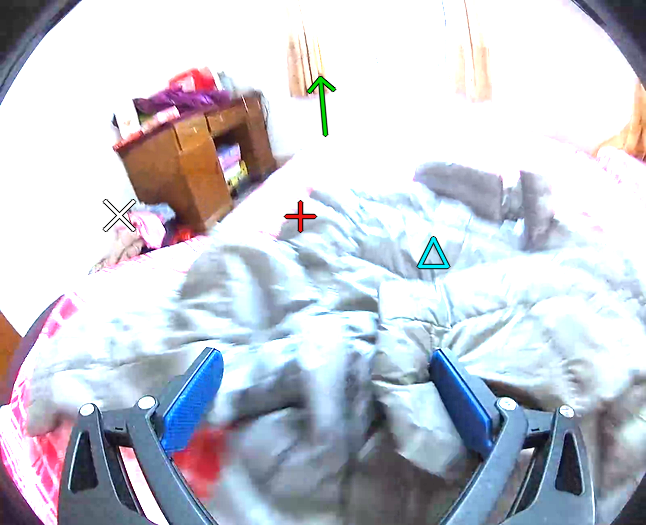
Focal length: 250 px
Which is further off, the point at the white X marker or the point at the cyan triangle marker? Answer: The point at the white X marker
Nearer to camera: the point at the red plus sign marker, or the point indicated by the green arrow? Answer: The point at the red plus sign marker
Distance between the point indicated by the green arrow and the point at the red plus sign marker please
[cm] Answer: 200.8 centimetres
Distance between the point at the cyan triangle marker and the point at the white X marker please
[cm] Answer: 166.3 centimetres
